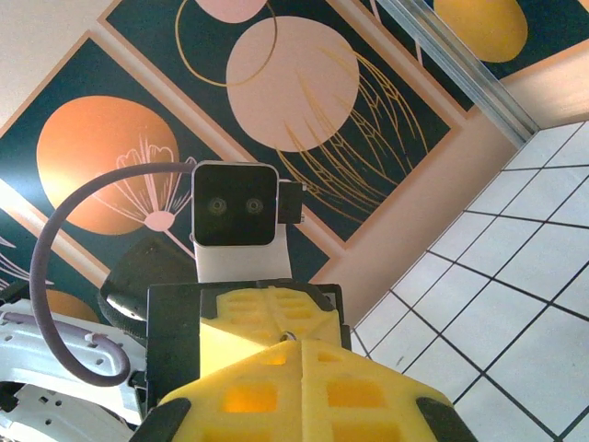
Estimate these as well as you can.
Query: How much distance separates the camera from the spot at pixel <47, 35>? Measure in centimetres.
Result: 64.8 centimetres
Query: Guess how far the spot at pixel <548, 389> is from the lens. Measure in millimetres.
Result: 312 millimetres
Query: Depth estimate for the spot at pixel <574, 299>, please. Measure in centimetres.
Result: 35.4 centimetres
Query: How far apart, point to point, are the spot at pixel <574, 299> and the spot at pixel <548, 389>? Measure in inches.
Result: 3.9 inches
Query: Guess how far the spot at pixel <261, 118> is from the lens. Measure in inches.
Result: 27.3 inches
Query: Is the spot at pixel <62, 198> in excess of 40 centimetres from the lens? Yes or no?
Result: yes
